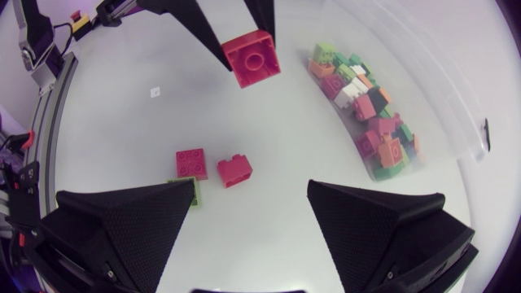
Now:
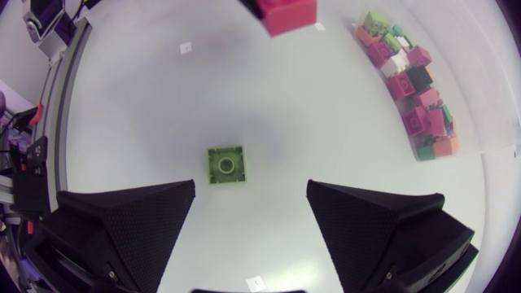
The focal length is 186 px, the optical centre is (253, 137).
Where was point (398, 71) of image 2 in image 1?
[351, 100]
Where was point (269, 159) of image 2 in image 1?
[222, 187]
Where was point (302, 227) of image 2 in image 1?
[253, 245]
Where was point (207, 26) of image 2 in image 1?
[175, 69]
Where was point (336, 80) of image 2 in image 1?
[286, 115]
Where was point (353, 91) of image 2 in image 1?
[303, 123]
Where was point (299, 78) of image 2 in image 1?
[251, 116]
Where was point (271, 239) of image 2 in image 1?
[226, 255]
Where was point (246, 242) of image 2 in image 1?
[205, 257]
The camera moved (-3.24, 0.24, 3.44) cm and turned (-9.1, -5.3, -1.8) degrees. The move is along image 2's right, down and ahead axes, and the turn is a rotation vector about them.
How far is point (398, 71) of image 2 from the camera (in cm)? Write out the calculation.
In image 1: (351, 100)
Lens distortion: too large to triangulate
Estimated depth ≈ 17.5 cm
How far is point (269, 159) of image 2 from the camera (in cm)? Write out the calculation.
In image 1: (222, 187)
Lens distortion: small
With the camera's turn undone = (222, 187) rotated by (9.1, 5.3, 1.8) degrees = (239, 155)
Disparity in x = 239 - 269 = -30 px
Pixels from centre = 239 - 253 = -14 px
Depth = (focal length * move right - pixels from centre * move ahead) / disparity = (186 * (-3.24) - (-14) * 3.44) / (-30) = (-602.64 - (-48.16)) / (-30) = -554.48 / (-30) = 18.5 cm
